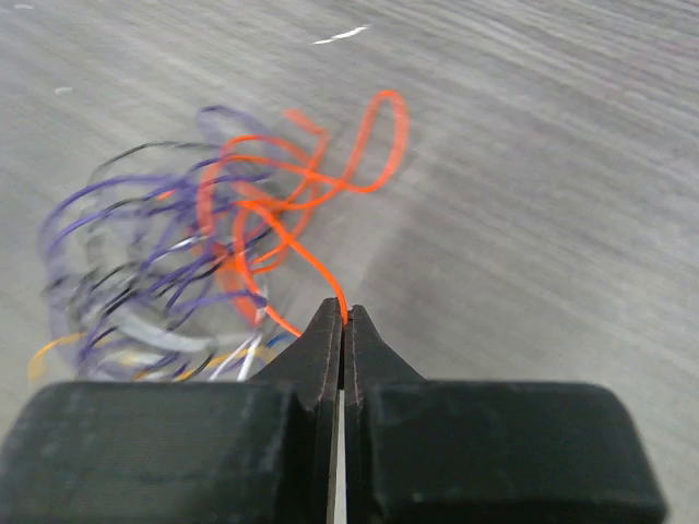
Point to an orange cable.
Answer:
[320, 269]

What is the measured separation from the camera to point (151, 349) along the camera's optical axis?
218mm

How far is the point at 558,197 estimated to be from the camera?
6.64 inches

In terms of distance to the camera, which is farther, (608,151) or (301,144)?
(301,144)

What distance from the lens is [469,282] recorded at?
0.585 feet

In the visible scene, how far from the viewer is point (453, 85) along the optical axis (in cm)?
17.8

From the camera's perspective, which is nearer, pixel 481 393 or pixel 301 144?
pixel 481 393

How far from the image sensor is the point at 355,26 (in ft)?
0.61

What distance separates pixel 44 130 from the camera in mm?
233

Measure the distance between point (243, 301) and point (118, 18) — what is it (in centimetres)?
16.1

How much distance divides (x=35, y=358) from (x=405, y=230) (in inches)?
8.68

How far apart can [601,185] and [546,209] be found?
2.2 centimetres

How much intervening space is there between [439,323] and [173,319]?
132 millimetres

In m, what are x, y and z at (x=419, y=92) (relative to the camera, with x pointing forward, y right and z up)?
(0.181, 0.029, 0.072)

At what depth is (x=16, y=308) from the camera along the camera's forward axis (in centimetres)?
24.2

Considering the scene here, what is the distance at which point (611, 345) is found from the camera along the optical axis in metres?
0.17

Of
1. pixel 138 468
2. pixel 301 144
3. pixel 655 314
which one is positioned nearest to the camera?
pixel 138 468

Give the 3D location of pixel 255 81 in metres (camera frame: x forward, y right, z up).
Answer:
(0.201, -0.045, 0.085)
